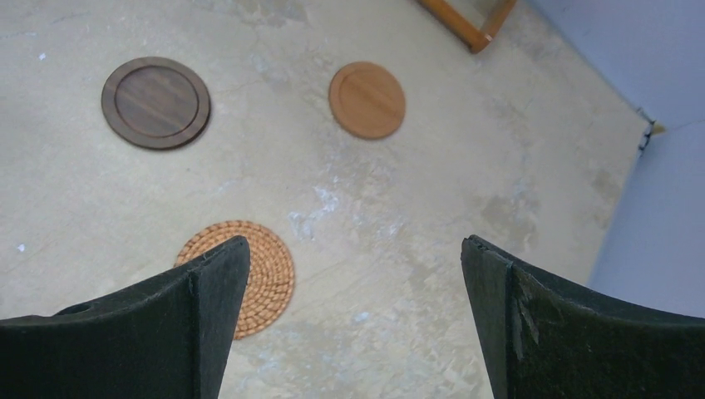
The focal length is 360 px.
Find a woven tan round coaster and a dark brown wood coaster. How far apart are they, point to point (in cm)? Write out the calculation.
Woven tan round coaster: at (270, 282), depth ≈ 34.1 cm
Dark brown wood coaster: at (155, 101), depth ≈ 33.1 cm
Offset in the image plane ≈ 19.8 cm
Depth offset = 34.1 - 33.1 = 1.0 cm
Total distance = sqrt(offset in the image plane^2 + depth offset^2) = sqrt(19.8^2 + 1.0^2) = 19.8 cm
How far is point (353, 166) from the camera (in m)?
0.391
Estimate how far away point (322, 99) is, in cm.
39.0
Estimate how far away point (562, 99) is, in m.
0.511
